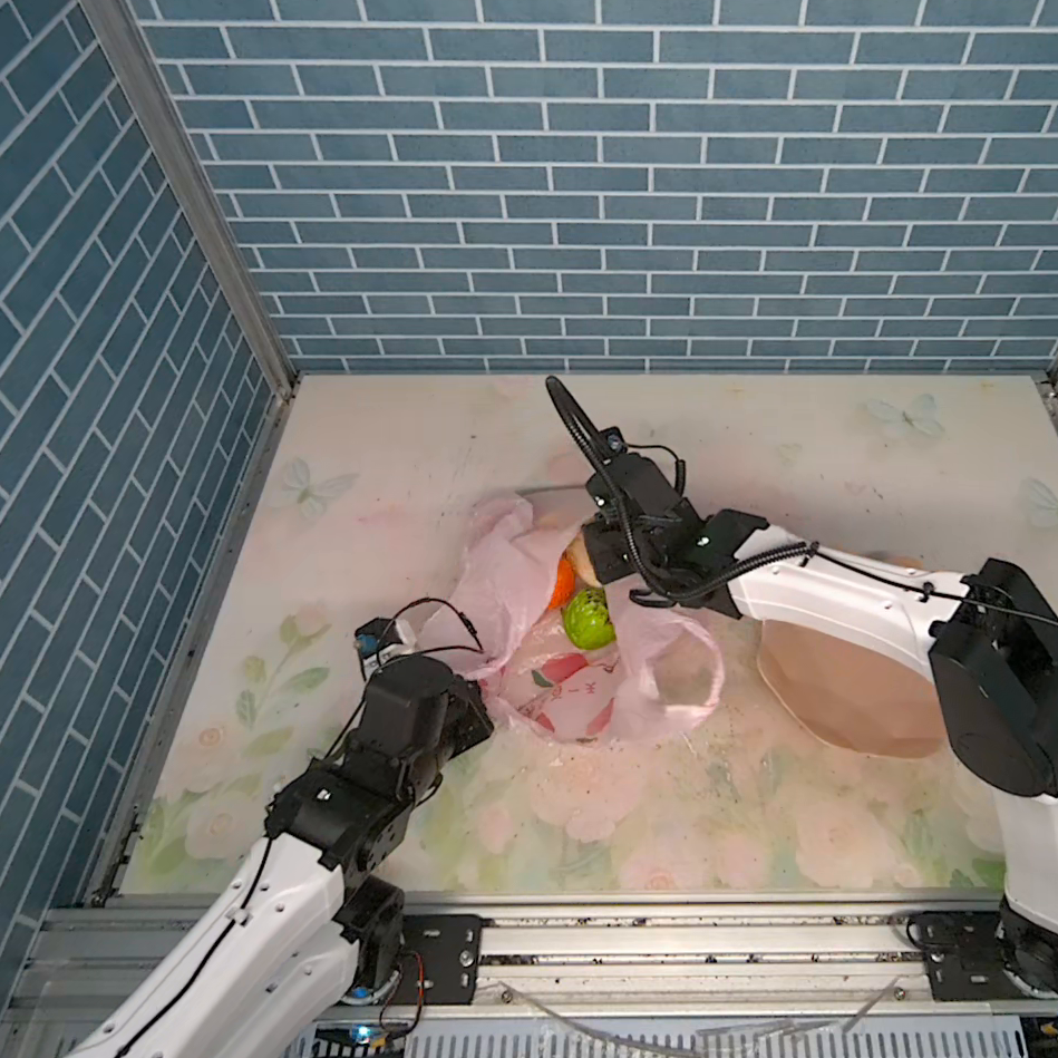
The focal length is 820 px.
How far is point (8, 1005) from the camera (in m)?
0.732
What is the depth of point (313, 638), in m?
0.955
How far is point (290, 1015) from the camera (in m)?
0.576
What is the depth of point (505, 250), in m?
1.100
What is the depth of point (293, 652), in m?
0.948
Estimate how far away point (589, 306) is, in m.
1.178
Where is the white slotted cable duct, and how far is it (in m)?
(484, 1045), 0.715 m
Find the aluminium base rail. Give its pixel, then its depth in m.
(544, 962), 0.763 m
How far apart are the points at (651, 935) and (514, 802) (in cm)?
18.5
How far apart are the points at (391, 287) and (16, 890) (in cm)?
77.2
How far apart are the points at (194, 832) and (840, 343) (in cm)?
100.9
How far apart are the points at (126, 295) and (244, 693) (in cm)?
46.0
